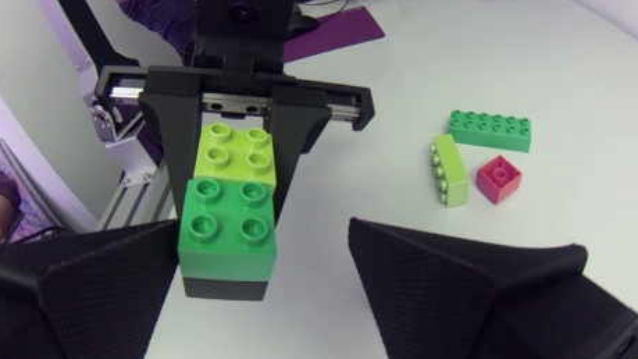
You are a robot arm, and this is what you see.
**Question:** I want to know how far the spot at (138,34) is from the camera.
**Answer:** 157.1 cm

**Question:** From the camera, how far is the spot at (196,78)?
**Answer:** 14.8 cm

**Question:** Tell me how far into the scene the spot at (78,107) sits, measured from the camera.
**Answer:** 105.2 cm

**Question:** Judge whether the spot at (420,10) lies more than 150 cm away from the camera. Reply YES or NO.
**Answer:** NO

